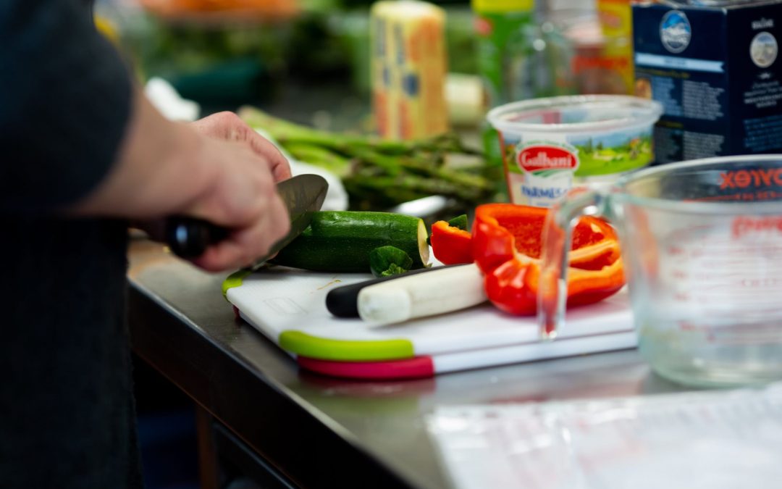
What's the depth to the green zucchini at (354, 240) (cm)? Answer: 105.1
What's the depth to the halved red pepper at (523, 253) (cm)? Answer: 98.8
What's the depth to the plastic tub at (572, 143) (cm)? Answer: 110.6
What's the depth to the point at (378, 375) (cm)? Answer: 90.8
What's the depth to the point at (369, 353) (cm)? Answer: 90.7
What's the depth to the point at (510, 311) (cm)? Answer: 93.3
